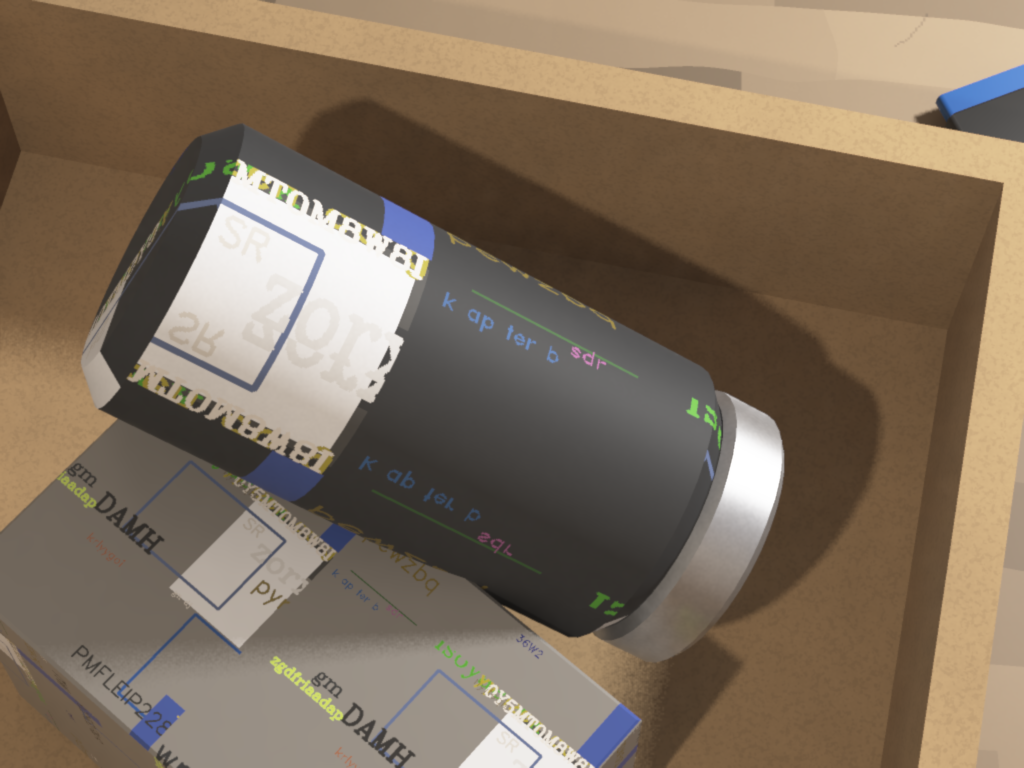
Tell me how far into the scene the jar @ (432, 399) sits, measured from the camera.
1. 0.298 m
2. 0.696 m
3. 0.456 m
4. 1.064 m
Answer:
3
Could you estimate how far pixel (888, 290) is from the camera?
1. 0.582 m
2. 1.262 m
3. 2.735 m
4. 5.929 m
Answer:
1
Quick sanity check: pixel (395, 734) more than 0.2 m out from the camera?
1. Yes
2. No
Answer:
1
